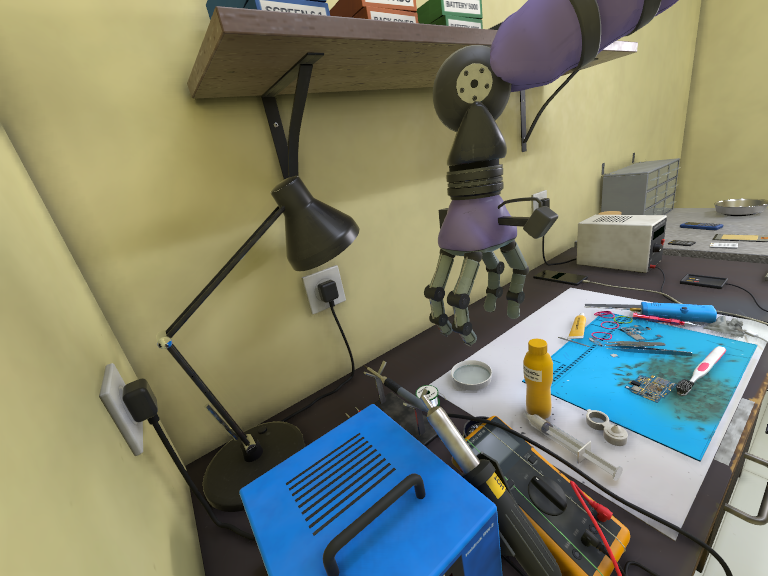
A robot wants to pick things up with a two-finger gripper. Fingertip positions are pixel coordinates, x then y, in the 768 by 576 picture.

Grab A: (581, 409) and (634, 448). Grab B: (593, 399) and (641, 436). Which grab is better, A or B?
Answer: A

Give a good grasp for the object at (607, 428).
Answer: [[581, 413], [631, 444]]

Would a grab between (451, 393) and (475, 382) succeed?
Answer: Yes

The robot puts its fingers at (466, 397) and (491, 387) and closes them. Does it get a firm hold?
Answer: No

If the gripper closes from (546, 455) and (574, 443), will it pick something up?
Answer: No

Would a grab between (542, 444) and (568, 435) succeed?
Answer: Yes

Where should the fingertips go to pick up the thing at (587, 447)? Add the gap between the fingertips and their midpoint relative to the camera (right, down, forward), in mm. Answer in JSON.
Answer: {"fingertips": [[519, 350], [555, 374]], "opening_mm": 76, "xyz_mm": [242, 117, 521]}

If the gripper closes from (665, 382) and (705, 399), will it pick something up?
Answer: Yes

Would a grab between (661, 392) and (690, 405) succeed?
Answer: No

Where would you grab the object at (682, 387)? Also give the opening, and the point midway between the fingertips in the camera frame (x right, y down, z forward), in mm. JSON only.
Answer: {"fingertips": [[669, 385], [698, 397]], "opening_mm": 38, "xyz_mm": [499, 172, 546]}

